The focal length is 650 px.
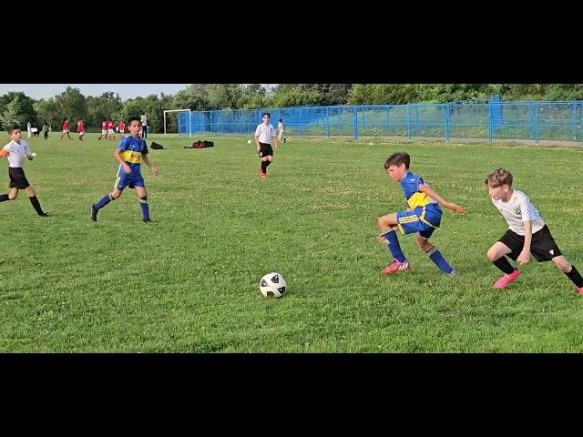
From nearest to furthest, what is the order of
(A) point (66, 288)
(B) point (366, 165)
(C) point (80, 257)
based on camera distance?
(A) point (66, 288) → (C) point (80, 257) → (B) point (366, 165)

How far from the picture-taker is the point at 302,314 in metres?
5.32

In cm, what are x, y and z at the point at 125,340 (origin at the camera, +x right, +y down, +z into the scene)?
(-122, 90, 475)

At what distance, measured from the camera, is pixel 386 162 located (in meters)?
6.32

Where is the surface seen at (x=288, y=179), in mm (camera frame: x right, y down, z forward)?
(-73, -886, 14773)

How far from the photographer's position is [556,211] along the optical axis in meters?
9.98

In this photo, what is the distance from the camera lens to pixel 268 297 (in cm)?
577

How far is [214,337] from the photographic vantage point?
15.7 ft

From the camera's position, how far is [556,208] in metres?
10.2

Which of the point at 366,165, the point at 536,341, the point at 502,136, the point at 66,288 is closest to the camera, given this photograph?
the point at 536,341

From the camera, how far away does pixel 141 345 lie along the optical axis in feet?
15.3

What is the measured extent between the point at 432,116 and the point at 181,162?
1198 centimetres

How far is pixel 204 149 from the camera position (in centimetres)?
2520

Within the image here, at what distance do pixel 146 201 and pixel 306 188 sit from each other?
14.1 ft

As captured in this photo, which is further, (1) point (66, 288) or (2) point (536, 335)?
(1) point (66, 288)

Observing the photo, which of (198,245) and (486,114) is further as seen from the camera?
(486,114)

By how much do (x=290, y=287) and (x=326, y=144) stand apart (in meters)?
21.4

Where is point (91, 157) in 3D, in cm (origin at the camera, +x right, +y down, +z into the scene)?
(-669, -206, 2159)

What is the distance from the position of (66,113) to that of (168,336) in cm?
1466

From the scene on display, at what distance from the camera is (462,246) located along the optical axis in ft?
25.2

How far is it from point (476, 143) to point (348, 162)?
8.08 meters

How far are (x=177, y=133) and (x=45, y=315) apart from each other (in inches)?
1044

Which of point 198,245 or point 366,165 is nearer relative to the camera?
point 198,245
